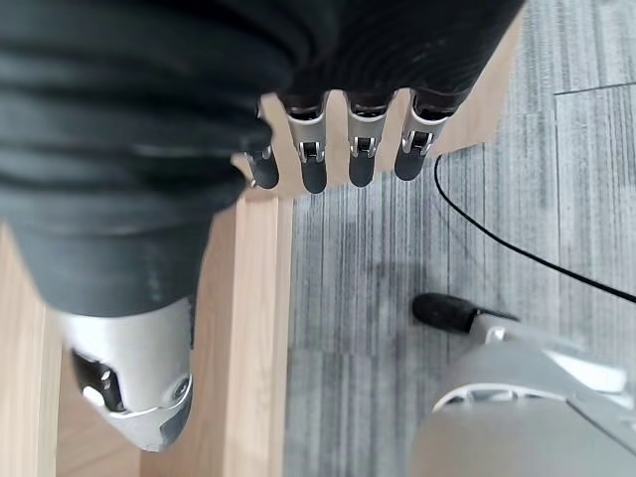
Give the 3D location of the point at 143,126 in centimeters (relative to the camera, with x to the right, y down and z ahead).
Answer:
(-2.4, -1.9, 4.8)

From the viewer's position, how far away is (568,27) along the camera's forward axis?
55.7 centimetres

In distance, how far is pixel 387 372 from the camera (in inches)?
24.60

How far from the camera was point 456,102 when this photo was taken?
106mm

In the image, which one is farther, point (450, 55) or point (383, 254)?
point (383, 254)

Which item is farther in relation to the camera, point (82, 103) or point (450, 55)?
point (450, 55)

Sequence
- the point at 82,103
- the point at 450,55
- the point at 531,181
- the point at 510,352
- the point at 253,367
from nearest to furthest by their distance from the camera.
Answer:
the point at 82,103, the point at 450,55, the point at 510,352, the point at 531,181, the point at 253,367

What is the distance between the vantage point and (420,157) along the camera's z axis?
153 millimetres

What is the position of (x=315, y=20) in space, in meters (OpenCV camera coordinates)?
(0.002, -0.041, 0.055)

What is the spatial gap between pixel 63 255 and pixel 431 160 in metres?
0.668

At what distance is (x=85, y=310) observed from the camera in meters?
0.062

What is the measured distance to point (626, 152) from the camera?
0.513 metres

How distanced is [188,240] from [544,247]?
25.73 inches

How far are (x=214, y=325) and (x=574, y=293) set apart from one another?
68.8 cm

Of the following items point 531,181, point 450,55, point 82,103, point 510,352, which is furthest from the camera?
point 531,181

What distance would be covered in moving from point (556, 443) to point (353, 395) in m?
0.547

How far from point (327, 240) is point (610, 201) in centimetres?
49.4

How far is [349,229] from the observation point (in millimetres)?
681

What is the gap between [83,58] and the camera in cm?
4.1

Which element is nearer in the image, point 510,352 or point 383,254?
point 510,352

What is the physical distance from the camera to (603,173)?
0.523 metres

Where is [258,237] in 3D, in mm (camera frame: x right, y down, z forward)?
(-97, -35, 690)

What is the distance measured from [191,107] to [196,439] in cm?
81.3
